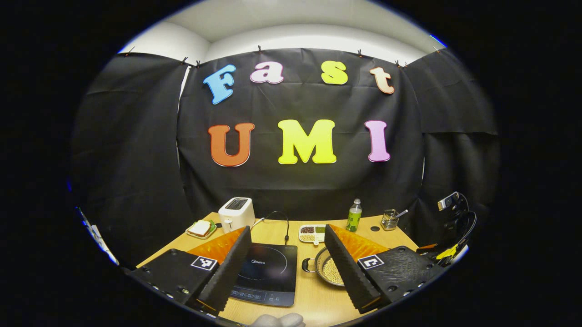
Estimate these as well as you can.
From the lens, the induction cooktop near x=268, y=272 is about 335 millimeters away.
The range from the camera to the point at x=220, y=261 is 70 millimeters.
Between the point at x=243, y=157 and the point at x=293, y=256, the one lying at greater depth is the point at x=243, y=157.
